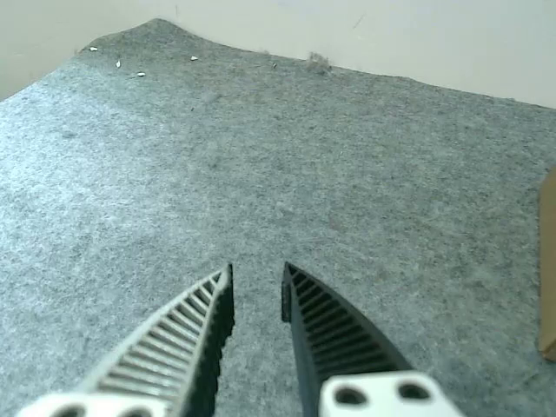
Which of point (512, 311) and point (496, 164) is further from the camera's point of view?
point (496, 164)

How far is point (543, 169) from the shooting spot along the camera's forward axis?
0.353 metres

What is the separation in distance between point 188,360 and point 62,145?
0.386m

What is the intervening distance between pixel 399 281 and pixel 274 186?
13.4 cm

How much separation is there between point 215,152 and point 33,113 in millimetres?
236

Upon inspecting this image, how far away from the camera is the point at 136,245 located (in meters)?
0.305

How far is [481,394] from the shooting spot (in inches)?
8.50

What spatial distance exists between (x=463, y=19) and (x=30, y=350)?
48.1cm

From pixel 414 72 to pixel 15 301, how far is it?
459 millimetres

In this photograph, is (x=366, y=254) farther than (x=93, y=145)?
No

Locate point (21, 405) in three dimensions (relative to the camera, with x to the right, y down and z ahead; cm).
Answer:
(-14.7, 11.2, 22.4)

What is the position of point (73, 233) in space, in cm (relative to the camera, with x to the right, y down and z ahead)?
(-16.4, 1.8, 31.7)

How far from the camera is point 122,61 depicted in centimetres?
53.2

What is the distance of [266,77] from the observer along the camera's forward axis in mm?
490

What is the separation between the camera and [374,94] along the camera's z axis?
455mm

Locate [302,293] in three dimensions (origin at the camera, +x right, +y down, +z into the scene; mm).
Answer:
(8, 25, 120)

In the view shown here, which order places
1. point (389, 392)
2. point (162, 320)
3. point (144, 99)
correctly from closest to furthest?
point (389, 392), point (162, 320), point (144, 99)

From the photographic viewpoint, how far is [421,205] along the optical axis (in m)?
0.325

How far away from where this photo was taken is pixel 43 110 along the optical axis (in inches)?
17.85

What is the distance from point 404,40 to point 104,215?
0.372 m

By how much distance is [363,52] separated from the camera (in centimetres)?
48.2

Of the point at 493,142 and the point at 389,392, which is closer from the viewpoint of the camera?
the point at 389,392

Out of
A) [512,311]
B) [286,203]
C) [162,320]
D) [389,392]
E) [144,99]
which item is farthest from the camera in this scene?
[144,99]
